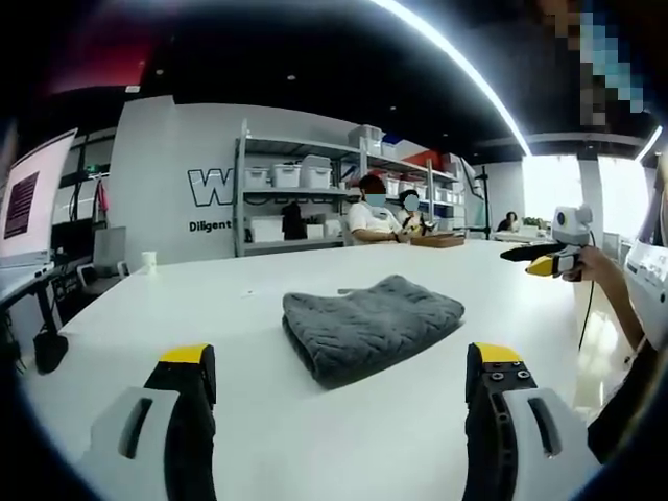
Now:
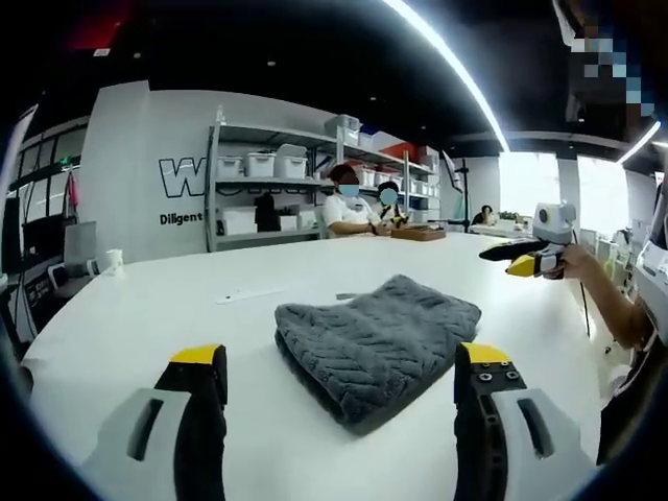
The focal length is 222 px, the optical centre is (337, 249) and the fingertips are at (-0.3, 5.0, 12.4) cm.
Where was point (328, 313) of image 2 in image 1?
[325, 301]
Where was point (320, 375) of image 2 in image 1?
[307, 342]
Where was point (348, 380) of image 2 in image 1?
[324, 344]
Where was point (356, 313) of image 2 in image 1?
[349, 303]
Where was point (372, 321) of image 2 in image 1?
[361, 310]
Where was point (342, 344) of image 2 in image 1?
[329, 322]
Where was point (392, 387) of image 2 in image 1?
[358, 353]
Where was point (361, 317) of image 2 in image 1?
[352, 306]
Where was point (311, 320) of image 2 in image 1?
[310, 305]
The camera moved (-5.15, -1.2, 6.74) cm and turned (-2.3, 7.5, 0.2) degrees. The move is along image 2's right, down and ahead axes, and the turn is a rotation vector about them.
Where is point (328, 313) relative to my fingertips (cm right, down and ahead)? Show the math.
In image 1: (325, 301)
Lens distortion: small
Without the rotation = (325, 301) rotated by (2.3, -7.5, -0.2) degrees = (296, 293)
Disparity in x = 296 - 328 = -32 px
Pixels from centre = 296 - 337 = -41 px
Depth = (focal length * move right - pixels from centre * move ahead) / disparity = (222 * (-5.15) - (-41) * 6.74) / (-32) = (-1143.3 - (-276.34)) / (-32) = -866.96 / (-32) = 27.1 cm
Right of the camera ≈ -1.2 cm
Down from the camera ≈ 8.0 cm
From the fingertips = (right, down, depth) - fingertips = (-1.2, 8.0, 27.1) - (-0.3, 5.0, 12.4) = (-0.9, 3.0, 14.7) cm
If I closed now, would that point be between the fingertips? no
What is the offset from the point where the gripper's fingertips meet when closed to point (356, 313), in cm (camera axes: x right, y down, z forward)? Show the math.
In image 1: (349, 303)
Lens distortion: small
Without the rotation = (349, 303) rotated by (2.3, -7.5, -0.2) degrees = (320, 294)
Disparity in x = 320 - 356 = -36 px
Pixels from centre = 320 - 337 = -17 px
Depth = (focal length * move right - pixels from centre * move ahead) / disparity = (222 * (-5.15) - (-17) * 6.74) / (-36) = (-1143.3 - (-114.58)) / (-36) = -1028.72 / (-36) = 28.6 cm
Right of the camera ≈ 2.4 cm
Down from the camera ≈ 8.5 cm
From the fingertips = (right, down, depth) - fingertips = (2.4, 8.5, 28.6) - (-0.3, 5.0, 12.4) = (2.7, 3.5, 16.2) cm
If I closed now, would that point be between the fingertips? no
